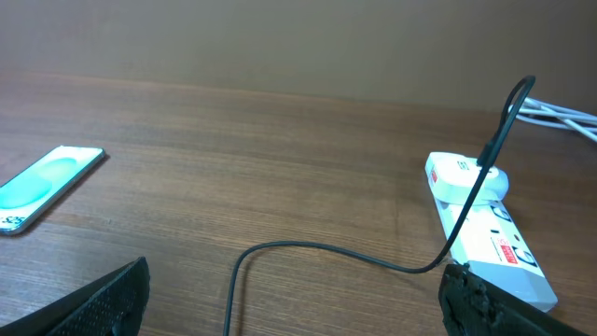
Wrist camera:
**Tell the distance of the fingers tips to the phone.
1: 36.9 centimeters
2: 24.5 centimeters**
1: 36.9 centimeters

